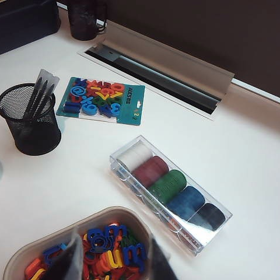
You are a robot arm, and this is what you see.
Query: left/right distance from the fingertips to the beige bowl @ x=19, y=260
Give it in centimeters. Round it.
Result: For the beige bowl @ x=19, y=260: 15 cm left.
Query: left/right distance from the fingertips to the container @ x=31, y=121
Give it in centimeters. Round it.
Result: For the container @ x=31, y=121: 17 cm left.
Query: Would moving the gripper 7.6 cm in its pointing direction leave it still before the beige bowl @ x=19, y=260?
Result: yes
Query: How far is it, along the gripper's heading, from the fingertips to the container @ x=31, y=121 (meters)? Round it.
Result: 0.31 m from the fingertips.
